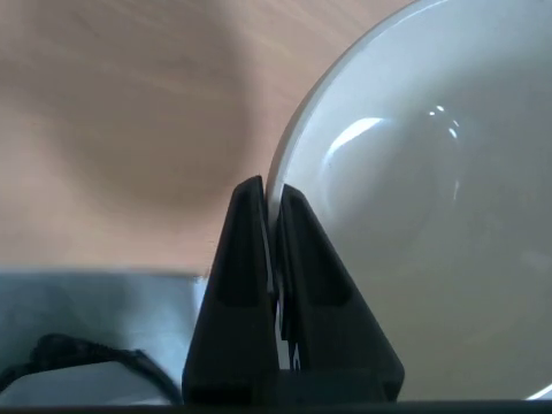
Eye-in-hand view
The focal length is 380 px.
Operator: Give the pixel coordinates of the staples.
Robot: The camera can't see the staples from here.
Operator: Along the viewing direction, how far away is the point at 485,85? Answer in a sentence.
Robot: It's roughly 16 cm from the lens.
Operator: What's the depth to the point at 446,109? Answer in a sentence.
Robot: It's about 17 cm away.
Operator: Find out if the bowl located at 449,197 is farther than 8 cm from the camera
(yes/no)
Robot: yes
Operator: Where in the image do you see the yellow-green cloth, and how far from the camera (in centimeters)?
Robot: I can't spot any yellow-green cloth.
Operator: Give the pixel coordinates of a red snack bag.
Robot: I don't see the red snack bag anywhere in the frame.
